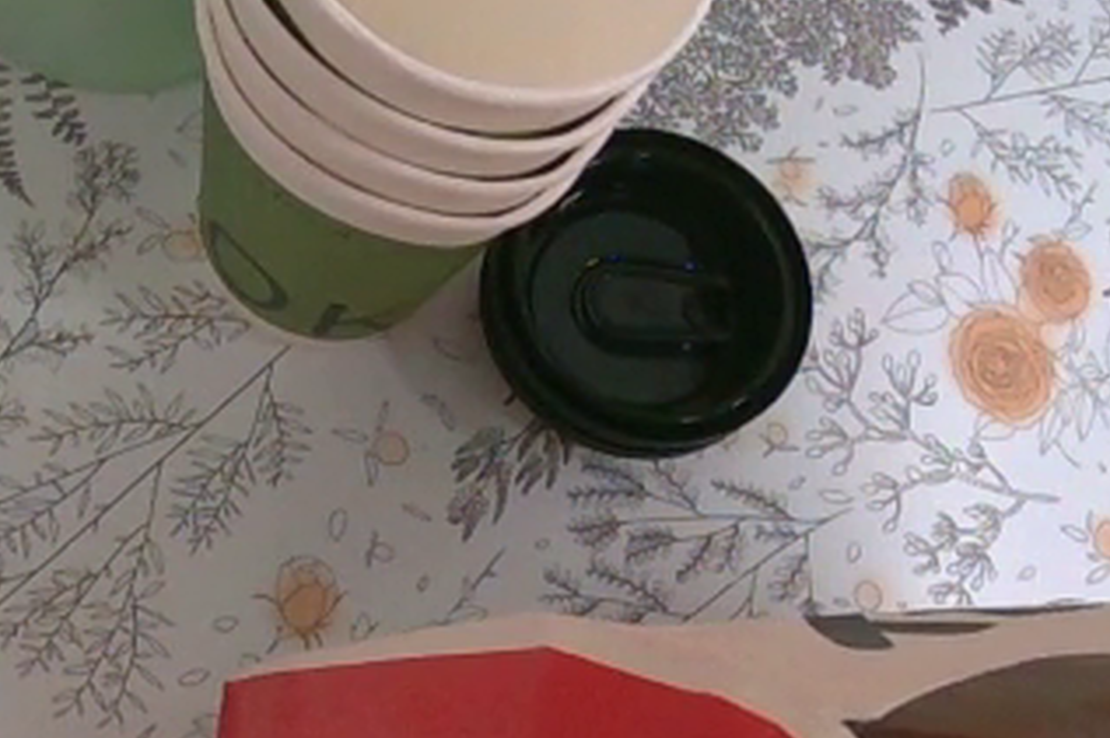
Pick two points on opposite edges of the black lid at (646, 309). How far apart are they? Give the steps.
Actual size: about 9.0 cm
Edge pixels: (532, 411), (771, 200)
Size in the image = sqrt((771 - 532)^2 + (411 - 200)^2) = 319 px
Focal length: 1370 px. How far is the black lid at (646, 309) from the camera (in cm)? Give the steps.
Depth = focal length * actual size / size in the image = 1370 * 9.0 / 319 = 38.7 cm
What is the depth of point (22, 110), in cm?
36.1
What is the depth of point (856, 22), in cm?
45.5
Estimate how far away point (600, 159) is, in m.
0.37
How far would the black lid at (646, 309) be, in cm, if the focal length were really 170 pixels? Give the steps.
Depth = focal length * actual size / size in the image = 170 * 9.0 / 319 = 4.8 cm
